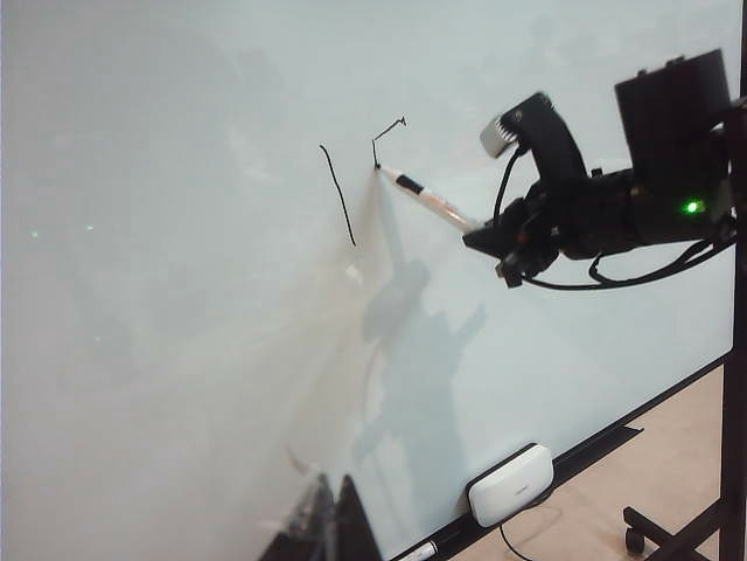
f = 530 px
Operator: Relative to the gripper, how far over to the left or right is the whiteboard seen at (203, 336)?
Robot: Left 6.3 inches
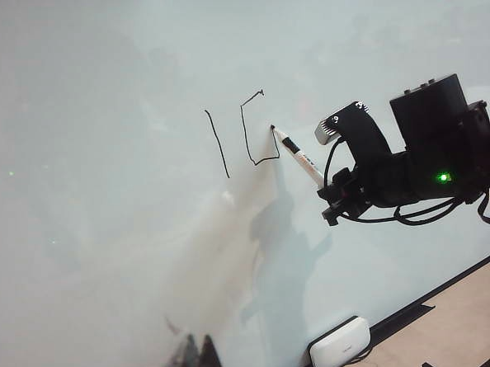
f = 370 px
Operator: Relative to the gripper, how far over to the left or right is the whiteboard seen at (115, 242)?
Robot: Left 6.0 inches
